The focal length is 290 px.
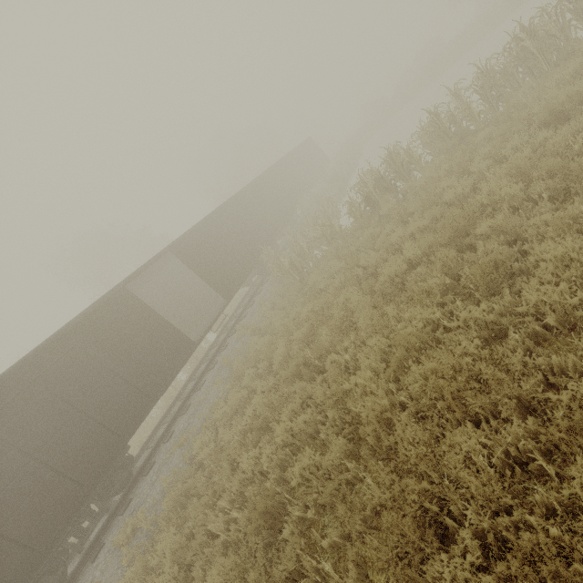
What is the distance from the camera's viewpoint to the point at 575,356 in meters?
3.02

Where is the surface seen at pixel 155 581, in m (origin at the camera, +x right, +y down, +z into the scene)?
(-2.52, 5.37, 5.39)

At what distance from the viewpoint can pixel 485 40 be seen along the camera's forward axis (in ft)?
82.7

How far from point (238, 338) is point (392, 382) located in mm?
9170

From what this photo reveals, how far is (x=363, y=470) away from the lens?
4.28 m

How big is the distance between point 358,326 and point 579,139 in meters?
5.32

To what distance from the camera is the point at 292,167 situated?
85.6ft

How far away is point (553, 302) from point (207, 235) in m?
13.9

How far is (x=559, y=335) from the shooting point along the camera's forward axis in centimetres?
358

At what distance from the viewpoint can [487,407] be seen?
331cm

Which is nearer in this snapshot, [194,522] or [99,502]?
[194,522]

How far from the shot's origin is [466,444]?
3133mm

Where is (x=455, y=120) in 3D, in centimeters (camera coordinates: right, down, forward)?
(593, -619, 1057)

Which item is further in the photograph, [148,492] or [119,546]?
[148,492]

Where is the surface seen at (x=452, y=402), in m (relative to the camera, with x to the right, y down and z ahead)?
(1.88, 1.29, 3.40)

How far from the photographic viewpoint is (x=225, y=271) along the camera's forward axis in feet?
47.6

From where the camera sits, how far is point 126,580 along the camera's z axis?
19.6 feet

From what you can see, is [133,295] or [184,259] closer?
[133,295]

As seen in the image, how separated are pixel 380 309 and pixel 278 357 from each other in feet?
10.9

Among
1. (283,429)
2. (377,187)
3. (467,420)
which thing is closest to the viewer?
(467,420)

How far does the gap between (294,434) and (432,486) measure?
280 cm

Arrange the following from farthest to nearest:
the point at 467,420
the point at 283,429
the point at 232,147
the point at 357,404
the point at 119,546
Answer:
the point at 232,147, the point at 119,546, the point at 283,429, the point at 357,404, the point at 467,420

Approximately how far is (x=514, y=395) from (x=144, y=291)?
1531 centimetres
